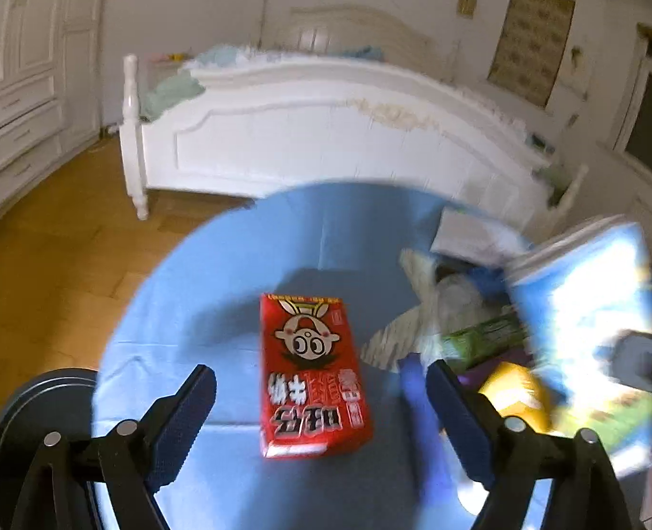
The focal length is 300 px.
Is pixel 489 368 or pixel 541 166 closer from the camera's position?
pixel 489 368

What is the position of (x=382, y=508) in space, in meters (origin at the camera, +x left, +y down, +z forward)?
(-0.032, 0.128, 0.115)

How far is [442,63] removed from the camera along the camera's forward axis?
229.9 cm

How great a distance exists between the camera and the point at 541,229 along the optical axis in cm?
114.9

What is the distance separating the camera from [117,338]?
0.148 meters

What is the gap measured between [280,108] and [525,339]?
0.930 metres

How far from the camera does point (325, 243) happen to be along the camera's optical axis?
10.42 inches

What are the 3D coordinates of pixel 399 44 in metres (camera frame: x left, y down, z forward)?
(-0.714, -2.163, 2.212)

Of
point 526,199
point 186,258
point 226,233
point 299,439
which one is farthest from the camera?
point 526,199

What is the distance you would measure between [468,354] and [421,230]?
16.9cm

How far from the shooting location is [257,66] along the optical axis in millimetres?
750

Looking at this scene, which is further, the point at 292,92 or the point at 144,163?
the point at 144,163

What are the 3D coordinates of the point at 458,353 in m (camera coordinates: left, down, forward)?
(-0.099, 0.063, 0.195)

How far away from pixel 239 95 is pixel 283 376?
0.956 meters

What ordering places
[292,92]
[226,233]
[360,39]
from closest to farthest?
[226,233] → [292,92] → [360,39]

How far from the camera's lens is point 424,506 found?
117 mm

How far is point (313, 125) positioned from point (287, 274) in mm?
834

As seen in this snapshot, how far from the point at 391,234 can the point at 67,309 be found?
1016 mm

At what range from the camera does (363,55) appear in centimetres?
214.2

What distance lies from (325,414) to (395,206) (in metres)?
0.273

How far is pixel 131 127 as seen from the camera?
82.2 centimetres

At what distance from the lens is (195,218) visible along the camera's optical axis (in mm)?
1162

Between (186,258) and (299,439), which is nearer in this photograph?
(299,439)
